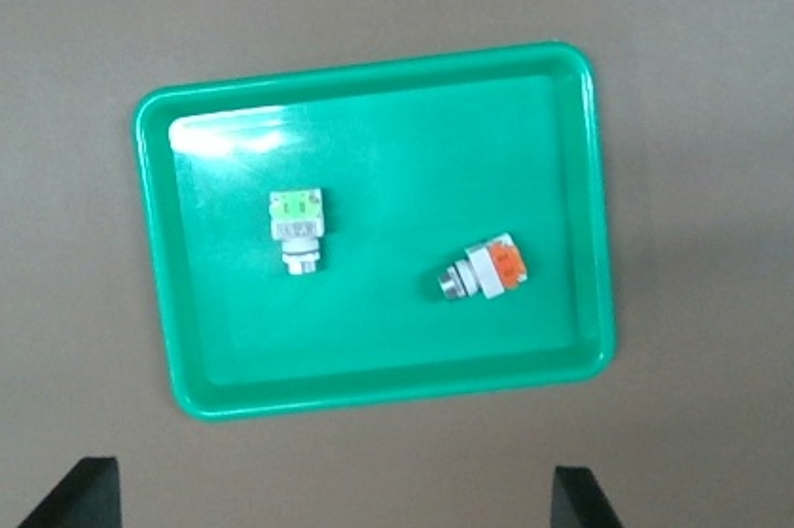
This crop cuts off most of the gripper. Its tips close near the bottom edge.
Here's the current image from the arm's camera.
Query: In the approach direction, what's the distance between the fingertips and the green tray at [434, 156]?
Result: 40.5 centimeters
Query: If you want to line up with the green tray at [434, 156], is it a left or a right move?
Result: right
